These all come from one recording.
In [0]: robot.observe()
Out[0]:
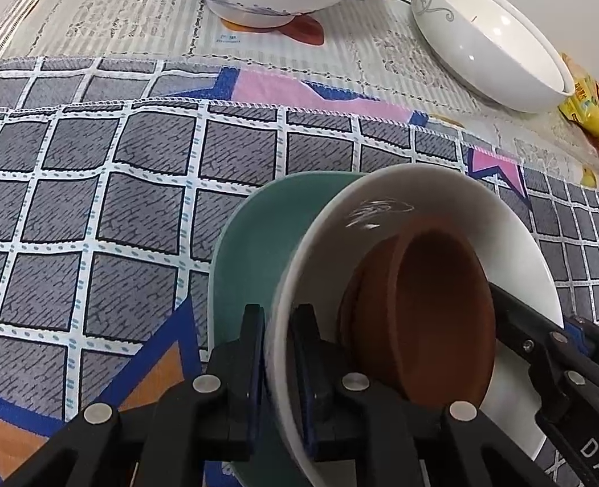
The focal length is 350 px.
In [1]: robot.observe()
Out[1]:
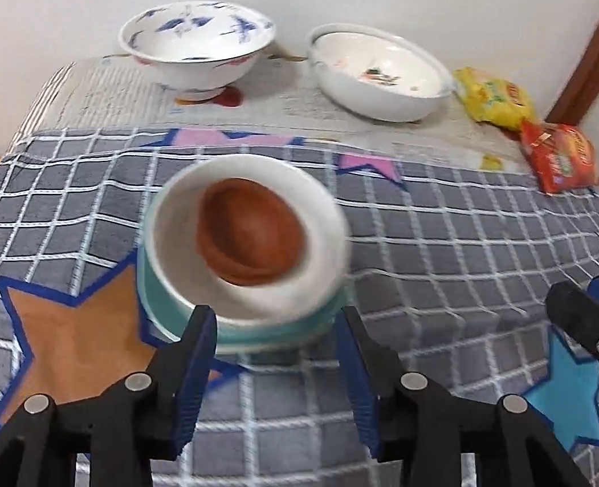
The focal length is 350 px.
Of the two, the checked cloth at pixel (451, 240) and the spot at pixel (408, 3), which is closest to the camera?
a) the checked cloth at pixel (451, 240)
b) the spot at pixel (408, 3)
a)
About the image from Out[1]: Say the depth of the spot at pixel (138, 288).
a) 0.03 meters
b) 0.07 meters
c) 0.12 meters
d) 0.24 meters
d)
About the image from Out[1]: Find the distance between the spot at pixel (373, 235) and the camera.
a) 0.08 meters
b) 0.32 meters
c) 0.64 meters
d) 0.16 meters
b)
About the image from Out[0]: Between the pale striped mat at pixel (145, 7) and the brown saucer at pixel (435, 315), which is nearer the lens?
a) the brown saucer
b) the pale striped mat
a)
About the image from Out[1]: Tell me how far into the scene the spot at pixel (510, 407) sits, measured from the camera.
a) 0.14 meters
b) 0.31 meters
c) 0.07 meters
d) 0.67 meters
c)
